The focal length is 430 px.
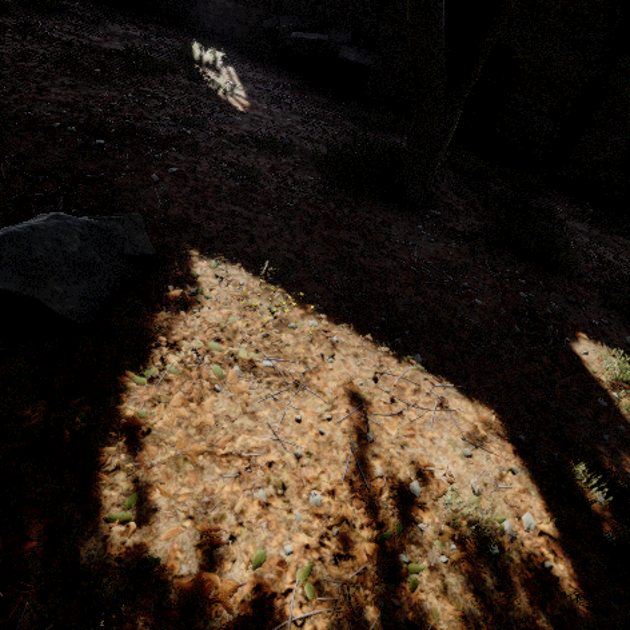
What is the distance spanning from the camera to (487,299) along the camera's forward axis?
192 inches

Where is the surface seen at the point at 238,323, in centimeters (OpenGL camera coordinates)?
(-63, -6, -344)

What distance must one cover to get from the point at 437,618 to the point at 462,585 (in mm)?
254

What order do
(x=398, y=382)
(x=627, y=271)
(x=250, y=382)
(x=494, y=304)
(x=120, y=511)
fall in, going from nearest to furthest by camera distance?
1. (x=120, y=511)
2. (x=250, y=382)
3. (x=398, y=382)
4. (x=494, y=304)
5. (x=627, y=271)

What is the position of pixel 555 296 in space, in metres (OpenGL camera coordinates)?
(2.97, 0.24, -5.39)

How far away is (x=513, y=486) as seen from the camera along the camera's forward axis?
122 inches

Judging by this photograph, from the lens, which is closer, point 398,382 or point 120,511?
point 120,511

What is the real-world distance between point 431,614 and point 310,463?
3.17 feet

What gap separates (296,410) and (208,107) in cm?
587

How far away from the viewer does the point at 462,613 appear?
2377 mm

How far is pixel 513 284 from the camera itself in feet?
17.4

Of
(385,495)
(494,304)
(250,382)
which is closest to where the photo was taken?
(385,495)

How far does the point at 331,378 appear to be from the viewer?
10.9 ft

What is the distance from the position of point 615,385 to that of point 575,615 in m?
2.48

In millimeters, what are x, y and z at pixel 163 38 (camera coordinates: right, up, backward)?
(-3525, 6436, -9319)

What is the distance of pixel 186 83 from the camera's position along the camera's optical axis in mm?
7487

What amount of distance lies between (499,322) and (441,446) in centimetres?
197

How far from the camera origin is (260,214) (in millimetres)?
4806

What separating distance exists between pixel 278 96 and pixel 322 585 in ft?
27.9

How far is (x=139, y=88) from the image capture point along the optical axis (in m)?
6.63

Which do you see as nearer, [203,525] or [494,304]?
[203,525]

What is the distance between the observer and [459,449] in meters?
3.20

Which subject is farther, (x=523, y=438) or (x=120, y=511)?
(x=523, y=438)
